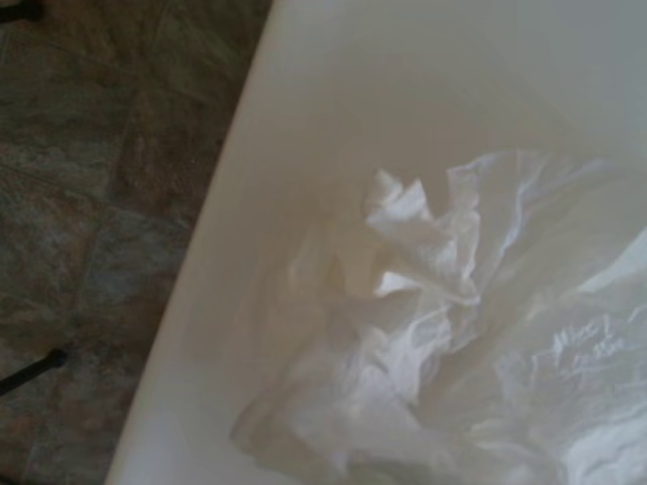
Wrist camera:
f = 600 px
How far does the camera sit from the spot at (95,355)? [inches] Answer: 40.0 in
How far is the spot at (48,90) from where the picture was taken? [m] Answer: 0.901 m
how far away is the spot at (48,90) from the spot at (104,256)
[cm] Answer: 26.2 cm
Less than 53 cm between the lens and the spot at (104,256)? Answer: no
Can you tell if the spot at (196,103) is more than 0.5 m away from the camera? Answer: yes
